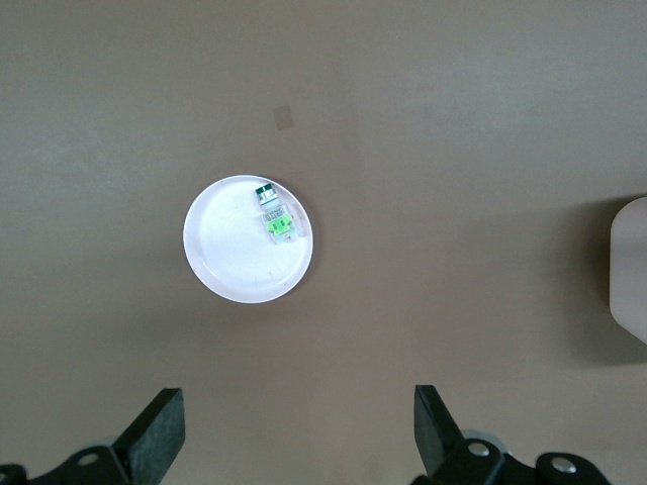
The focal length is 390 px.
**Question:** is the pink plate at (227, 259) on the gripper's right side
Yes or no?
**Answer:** No.

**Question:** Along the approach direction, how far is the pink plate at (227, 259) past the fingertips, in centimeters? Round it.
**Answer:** 41 centimeters.

